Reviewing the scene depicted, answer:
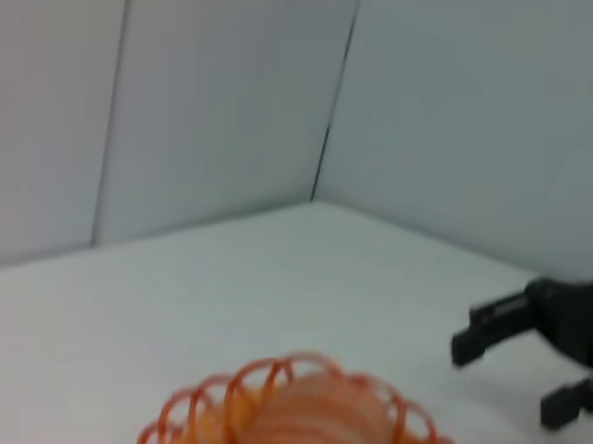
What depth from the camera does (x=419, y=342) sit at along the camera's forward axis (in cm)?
61.7

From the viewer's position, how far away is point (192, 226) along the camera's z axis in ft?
2.504

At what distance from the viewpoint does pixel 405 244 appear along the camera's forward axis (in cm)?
87.5

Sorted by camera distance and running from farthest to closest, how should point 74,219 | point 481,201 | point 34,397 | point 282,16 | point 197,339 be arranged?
point 481,201, point 282,16, point 74,219, point 197,339, point 34,397

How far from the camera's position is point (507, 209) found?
34.86 inches

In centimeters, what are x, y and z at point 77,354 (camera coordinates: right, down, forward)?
(-12.7, 7.7, 47.3)

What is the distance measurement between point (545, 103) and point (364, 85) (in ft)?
0.641

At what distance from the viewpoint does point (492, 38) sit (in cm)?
86.0

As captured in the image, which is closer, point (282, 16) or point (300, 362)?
point (300, 362)

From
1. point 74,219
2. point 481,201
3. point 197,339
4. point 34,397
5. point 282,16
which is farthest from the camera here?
point 481,201

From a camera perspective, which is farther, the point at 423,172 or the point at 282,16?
the point at 423,172

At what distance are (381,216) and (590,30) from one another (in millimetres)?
289

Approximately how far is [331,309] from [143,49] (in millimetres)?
243

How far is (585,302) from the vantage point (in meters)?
0.431

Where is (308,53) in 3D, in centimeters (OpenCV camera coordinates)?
(1.2, -17.1, 84.1)

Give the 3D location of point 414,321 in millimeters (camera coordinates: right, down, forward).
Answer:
(94, 80, 657)

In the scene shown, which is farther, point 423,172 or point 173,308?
point 423,172

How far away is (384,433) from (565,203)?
55.2 centimetres

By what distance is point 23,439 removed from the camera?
1.249 ft

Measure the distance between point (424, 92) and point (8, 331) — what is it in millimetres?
559

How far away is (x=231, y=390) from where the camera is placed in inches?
15.33

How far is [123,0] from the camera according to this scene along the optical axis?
1.910ft

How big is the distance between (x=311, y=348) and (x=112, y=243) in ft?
0.675
